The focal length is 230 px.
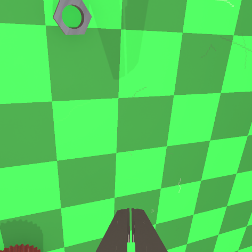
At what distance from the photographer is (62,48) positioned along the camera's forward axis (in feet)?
0.33

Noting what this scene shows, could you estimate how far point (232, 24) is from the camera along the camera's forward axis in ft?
0.41

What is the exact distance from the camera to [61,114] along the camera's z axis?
0.371 feet

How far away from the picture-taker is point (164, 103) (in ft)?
0.42

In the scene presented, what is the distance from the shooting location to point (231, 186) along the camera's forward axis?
7.09 inches

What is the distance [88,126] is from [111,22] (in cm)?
5.0

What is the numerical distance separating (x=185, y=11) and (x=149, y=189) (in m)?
0.10

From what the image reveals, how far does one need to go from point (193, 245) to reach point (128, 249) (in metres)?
0.06

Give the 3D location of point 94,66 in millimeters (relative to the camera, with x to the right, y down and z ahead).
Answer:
(-14, -28, 109)

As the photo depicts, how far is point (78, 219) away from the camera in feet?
0.47

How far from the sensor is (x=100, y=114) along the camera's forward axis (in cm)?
12.0

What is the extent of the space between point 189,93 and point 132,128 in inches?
1.52

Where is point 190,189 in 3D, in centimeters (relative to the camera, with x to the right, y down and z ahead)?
(4.7, 4.5, 16.6)

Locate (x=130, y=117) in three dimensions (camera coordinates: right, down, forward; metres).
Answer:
(0.002, -0.005, 0.126)

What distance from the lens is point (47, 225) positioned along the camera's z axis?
0.14 metres

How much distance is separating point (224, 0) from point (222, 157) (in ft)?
0.32

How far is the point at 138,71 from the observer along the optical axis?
117 mm
